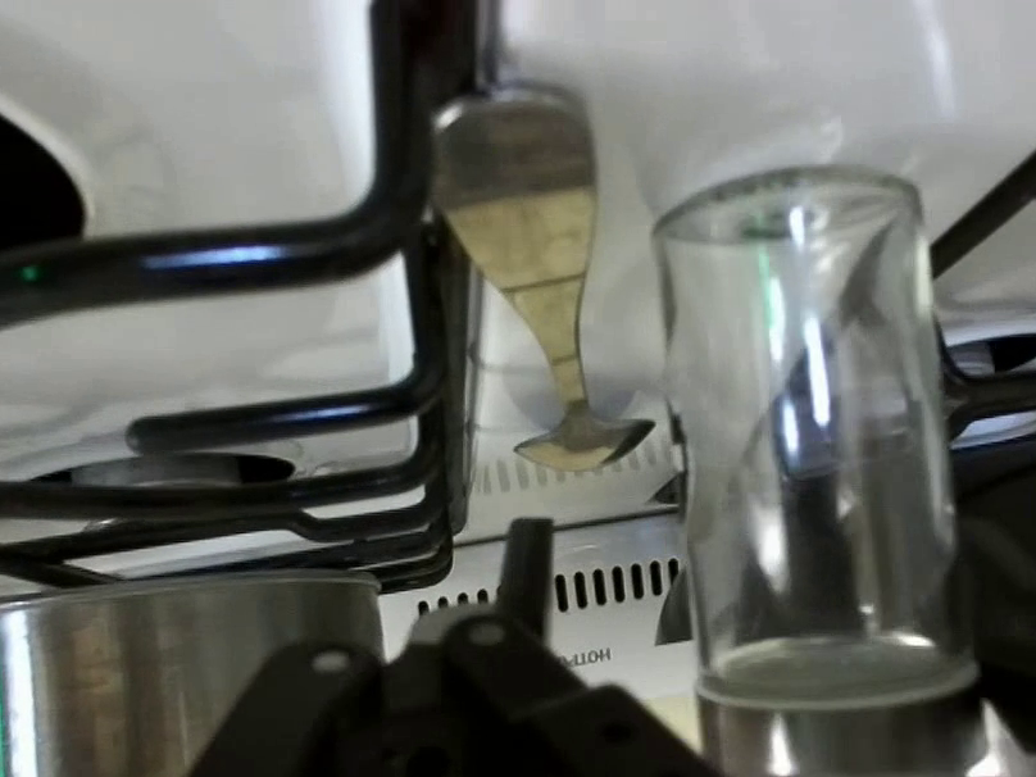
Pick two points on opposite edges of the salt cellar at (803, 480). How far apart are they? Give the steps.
True size ~ 4.4 cm
Edge pixels: (685, 495), (951, 463)
Size in pixels = sqrt((951 - 685)**2 + (495 - 463)**2) = 268 px
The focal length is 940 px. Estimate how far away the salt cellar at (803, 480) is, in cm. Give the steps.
Distance from the camera = focal length * true size / size in pixels = 940 * 4.4 / 268 = 15.4 cm
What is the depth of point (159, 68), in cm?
13.2
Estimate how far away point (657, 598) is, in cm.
53.8
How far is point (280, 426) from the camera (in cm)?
15.4
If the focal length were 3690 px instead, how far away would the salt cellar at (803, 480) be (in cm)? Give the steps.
Distance from the camera = focal length * true size / size in pixels = 3690 * 4.4 / 268 = 60.6 cm
